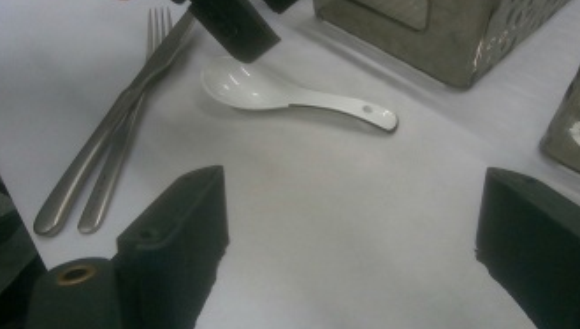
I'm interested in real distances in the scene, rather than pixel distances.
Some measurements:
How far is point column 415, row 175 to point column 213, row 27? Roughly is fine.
13cm
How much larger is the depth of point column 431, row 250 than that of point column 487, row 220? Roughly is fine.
9cm
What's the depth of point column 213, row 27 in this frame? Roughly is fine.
18cm
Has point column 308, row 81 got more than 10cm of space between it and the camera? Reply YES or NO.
YES
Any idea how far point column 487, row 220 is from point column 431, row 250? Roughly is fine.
10cm
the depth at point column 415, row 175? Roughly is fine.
21cm
